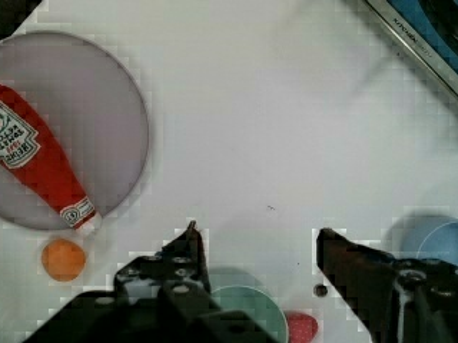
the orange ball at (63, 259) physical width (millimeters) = 53
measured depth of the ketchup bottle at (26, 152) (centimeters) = 50.3
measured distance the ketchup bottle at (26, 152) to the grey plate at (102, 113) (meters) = 0.101
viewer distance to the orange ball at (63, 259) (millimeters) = 539
